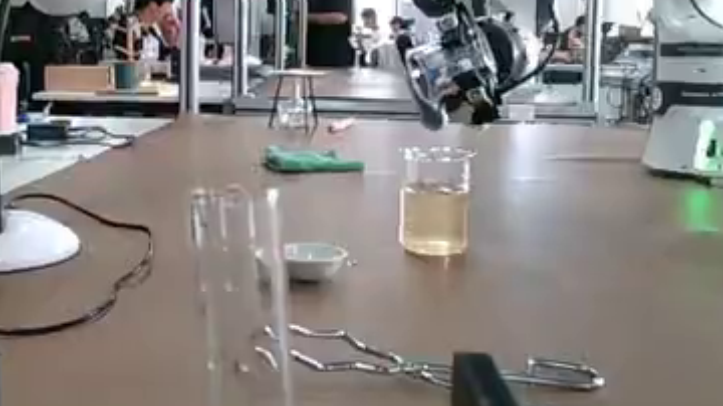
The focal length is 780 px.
Operator: What is the current distance between the fingertips and the upright test tube at pixel (x=242, y=380)?
A: 279 mm
B: 493 mm
Robot: A
